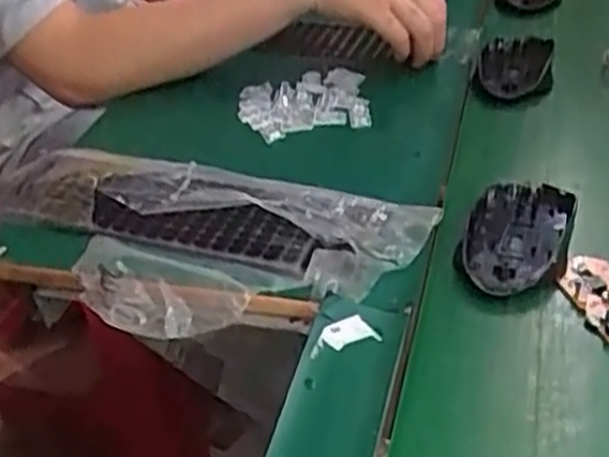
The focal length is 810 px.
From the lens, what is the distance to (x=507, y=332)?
0.44m

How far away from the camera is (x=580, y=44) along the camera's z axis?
28.47 inches

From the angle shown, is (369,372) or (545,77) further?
(545,77)

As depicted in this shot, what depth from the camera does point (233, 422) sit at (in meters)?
1.29

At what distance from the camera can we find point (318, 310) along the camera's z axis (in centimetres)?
46.4

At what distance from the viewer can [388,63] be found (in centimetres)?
71.2

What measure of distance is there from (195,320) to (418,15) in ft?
1.03

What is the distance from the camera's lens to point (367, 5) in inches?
25.89

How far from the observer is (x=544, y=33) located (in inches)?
29.63

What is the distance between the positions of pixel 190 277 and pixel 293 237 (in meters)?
0.07

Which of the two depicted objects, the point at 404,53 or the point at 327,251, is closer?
the point at 327,251

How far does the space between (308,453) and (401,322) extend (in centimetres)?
10.0

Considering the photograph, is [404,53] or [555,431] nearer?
[555,431]

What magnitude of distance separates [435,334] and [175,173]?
23.0 centimetres

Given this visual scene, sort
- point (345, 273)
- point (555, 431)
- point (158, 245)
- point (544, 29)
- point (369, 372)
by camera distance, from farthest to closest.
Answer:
point (544, 29) → point (158, 245) → point (345, 273) → point (369, 372) → point (555, 431)

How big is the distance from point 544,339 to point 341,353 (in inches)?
4.39

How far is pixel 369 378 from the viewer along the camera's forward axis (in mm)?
430

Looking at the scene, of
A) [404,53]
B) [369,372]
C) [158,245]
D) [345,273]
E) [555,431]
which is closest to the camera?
[555,431]

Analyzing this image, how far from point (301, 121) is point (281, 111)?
0.03 m

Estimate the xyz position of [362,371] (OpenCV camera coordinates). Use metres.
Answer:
(0.031, 0.077, 0.435)

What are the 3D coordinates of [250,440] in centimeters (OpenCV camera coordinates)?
(-8.6, 33.5, 128.7)

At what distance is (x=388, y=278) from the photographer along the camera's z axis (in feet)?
1.57

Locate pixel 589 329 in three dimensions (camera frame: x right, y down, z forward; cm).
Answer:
(15.8, 5.6, 44.8)
